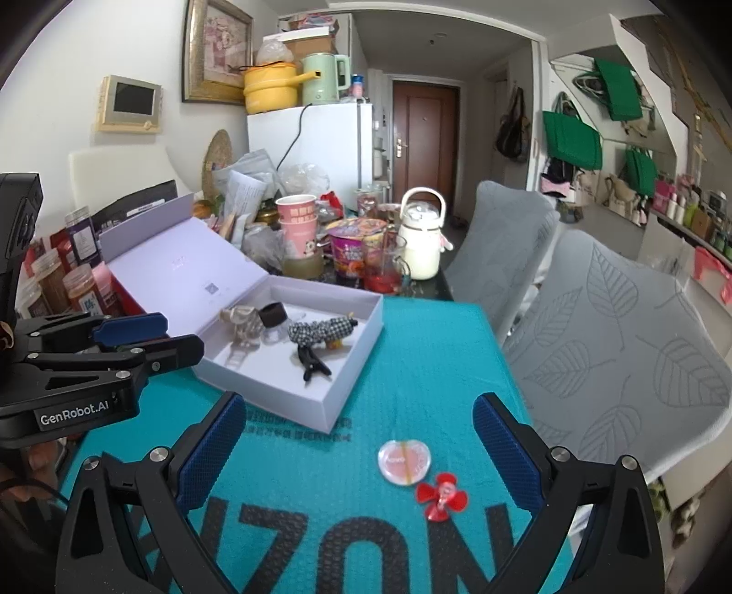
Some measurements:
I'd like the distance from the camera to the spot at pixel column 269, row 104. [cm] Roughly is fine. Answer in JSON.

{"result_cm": 84}

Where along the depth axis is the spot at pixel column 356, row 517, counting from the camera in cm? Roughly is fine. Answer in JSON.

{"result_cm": 22}

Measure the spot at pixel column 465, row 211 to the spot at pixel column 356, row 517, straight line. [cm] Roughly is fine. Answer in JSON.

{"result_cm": 382}

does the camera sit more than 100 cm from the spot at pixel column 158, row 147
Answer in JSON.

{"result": false}

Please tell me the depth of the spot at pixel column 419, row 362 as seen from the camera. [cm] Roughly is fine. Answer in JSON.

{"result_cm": 40}

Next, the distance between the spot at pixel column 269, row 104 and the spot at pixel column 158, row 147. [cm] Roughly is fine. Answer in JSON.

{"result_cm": 50}

